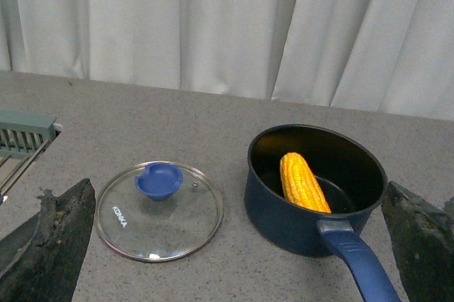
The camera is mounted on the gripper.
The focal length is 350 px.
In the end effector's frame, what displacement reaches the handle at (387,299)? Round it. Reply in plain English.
13 centimetres right, 18 centimetres down and 8 centimetres forward, relative to the hand.
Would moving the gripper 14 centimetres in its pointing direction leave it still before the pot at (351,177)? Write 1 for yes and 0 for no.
1
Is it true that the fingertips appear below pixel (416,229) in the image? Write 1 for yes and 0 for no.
0.
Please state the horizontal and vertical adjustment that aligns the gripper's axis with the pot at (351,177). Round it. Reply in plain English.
In the gripper frame, pointing the fingers straight at the pot at (351,177) calls for a shift of 19 centimetres right and 23 centimetres down.
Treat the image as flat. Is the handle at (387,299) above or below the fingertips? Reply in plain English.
In the image, the handle at (387,299) is below the fingertips.
